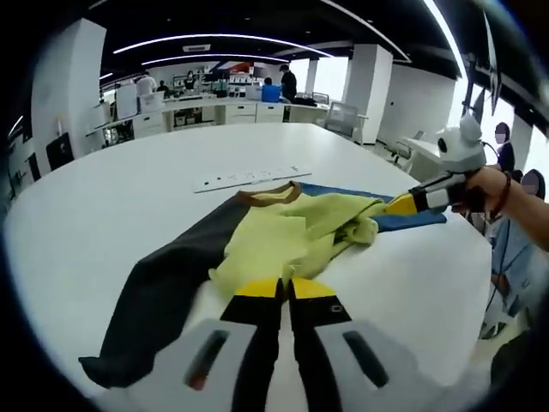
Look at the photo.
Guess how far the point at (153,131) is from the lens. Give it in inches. 62 in
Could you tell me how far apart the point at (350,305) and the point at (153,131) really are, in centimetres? 228 cm
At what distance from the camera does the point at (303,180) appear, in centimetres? 45 cm
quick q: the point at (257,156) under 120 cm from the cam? yes
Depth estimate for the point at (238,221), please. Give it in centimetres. 30 cm
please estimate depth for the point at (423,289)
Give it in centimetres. 21 cm
